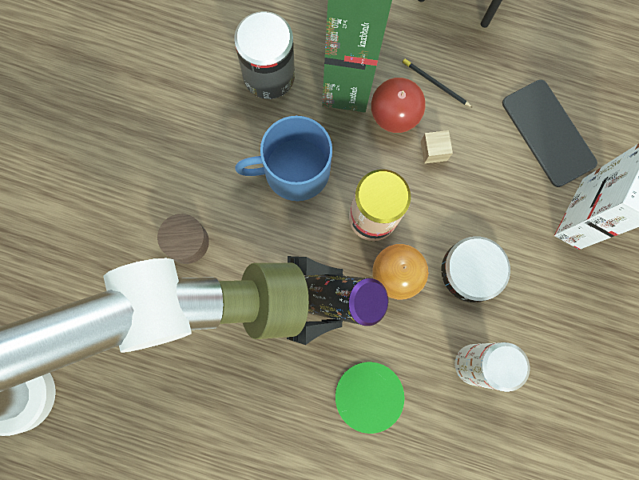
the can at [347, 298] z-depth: 25.7 inches
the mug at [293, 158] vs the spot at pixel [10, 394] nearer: the spot at pixel [10, 394]
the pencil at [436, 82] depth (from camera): 33.6 inches
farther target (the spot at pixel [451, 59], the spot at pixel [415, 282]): the spot at pixel [451, 59]
